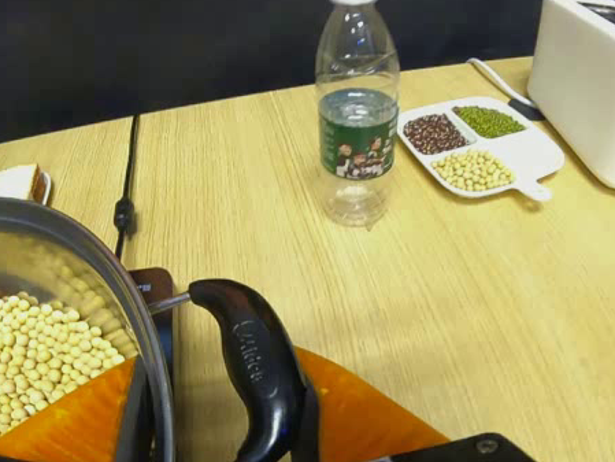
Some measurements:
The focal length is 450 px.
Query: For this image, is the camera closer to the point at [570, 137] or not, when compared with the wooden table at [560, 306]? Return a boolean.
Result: false
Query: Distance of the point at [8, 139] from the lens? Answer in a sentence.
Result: The estimated depth of the point at [8, 139] from the camera is 53.8 centimetres.
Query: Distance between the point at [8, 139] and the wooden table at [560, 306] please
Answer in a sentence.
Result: Taking depth into account, the point at [8, 139] and the wooden table at [560, 306] are 72.9 centimetres apart.
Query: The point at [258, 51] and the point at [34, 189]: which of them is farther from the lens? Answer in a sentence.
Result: Depth comparison of the point at [258, 51] and the point at [34, 189]: the farther is the point at [258, 51].
